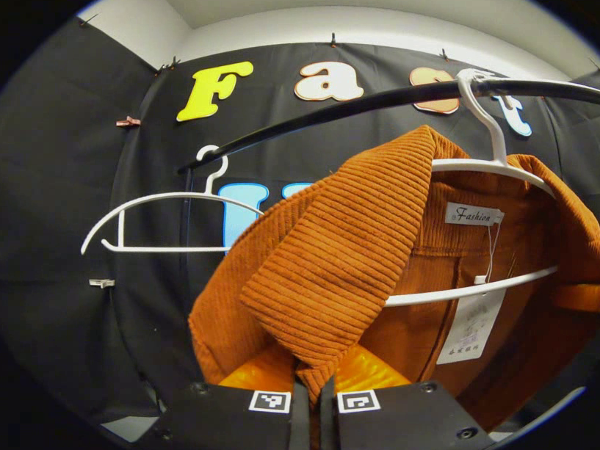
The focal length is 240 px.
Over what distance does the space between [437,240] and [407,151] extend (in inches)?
2.95

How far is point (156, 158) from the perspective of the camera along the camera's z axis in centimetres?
73.1

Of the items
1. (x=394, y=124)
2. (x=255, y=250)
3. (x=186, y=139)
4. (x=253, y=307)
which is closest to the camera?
(x=253, y=307)

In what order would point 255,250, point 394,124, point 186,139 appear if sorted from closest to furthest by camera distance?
1. point 255,250
2. point 394,124
3. point 186,139

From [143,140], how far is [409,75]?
1067mm

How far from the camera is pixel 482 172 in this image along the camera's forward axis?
108 millimetres

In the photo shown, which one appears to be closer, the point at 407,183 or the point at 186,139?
the point at 407,183

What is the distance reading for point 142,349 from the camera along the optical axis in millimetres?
725

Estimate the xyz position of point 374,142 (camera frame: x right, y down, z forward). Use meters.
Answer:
(0.213, -0.274, 0.619)

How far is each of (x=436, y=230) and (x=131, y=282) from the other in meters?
1.016

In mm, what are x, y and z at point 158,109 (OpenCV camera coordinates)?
(-617, -556, 755)

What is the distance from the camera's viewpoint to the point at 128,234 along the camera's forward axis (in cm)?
74.9

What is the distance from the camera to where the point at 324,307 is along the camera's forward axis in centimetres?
7.6

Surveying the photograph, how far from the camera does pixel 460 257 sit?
136 mm

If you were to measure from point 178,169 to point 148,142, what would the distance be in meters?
0.507

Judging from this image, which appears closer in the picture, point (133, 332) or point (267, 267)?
point (267, 267)

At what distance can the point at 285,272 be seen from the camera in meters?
0.080

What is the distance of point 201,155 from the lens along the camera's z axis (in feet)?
1.131

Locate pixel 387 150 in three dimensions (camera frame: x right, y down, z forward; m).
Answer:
(0.040, -0.040, 0.099)

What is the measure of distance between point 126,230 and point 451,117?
1.280 meters

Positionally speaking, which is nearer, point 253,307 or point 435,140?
point 253,307

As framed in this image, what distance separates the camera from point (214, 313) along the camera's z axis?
0.329 feet

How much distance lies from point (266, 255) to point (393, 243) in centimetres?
5.1
